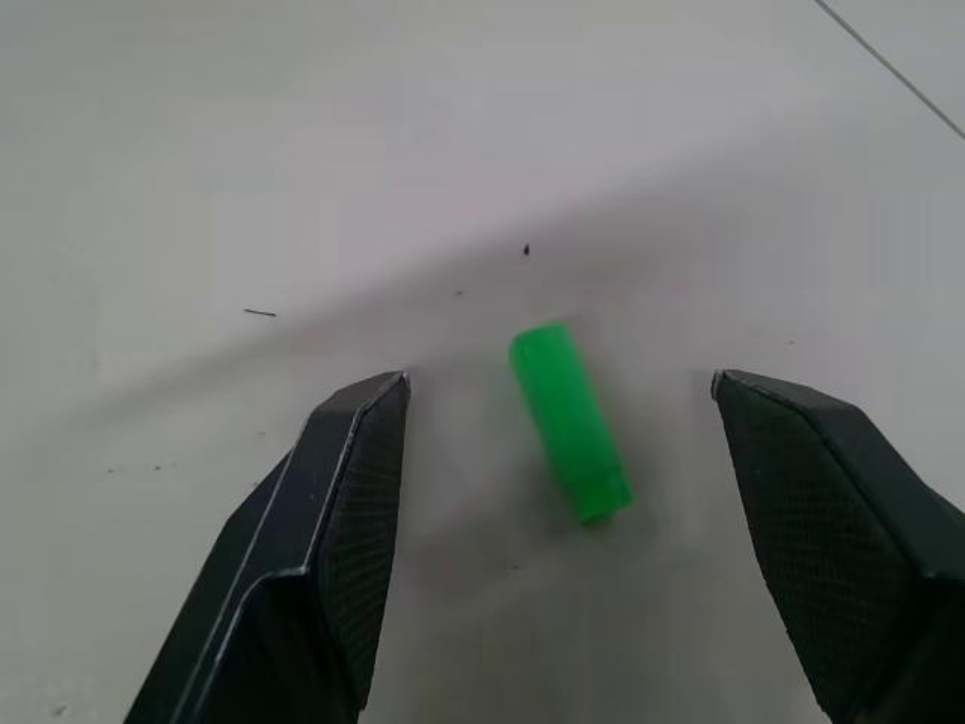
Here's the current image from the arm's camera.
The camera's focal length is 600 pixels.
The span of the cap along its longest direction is 3.3 centimeters.
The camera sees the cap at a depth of 9.8 centimeters.
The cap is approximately 1.1 centimeters in width.
